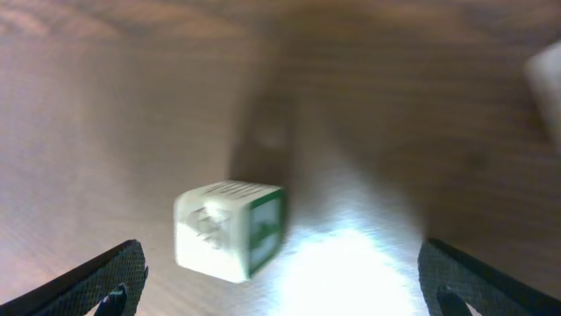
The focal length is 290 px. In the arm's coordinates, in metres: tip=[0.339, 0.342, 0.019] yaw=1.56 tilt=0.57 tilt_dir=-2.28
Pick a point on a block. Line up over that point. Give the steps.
Block: at (230, 211)
Where the gripper would land: (307, 235)
Gap right in the picture ≈ -0.016 m
Gap up in the picture ≈ 0.016 m
Picture right, in the arm's axes = (cos(yaw), sin(yaw)) = (cos(1.56), sin(1.56)) = (0.011, 1.000)
Picture up, in the arm's axes = (-sin(yaw), cos(yaw)) = (-1.000, 0.011)
Move = gap right · picture right + gap up · picture up = -0.016 · (0.011, 1.000) + 0.016 · (-1.000, 0.011) = (-0.016, -0.016) m
Goal = tip + move = (0.339, 0.342) + (-0.016, -0.016) = (0.323, 0.326) m
Distance to move = √((-0.016)² + (-0.016)²) = 0.023 m
Lined up before moving (within 0.02 m)? 0.023 ≥ 0.02, so no
